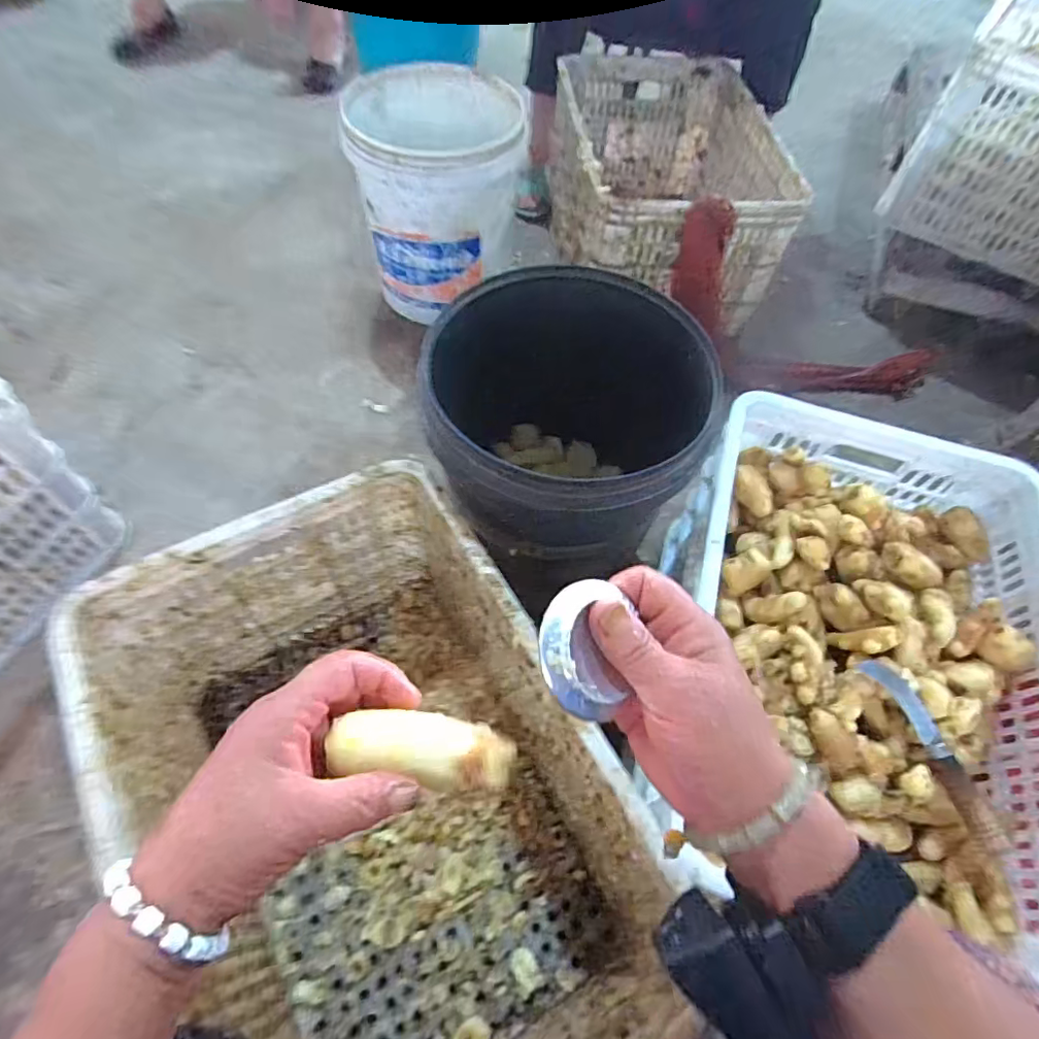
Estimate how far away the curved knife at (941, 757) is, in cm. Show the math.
Edge pixels: (870, 659), (1004, 850)
True size parallel to the image plane ≈ 21.4 cm
Apparent size = √((1004 - 870)² + (850 - 659)²) = 233 px
Focal length ≈ 590 px
Distance from the camera = focal length · true size / apparent size = 590 · 21.4 / 233 = 54.2 cm
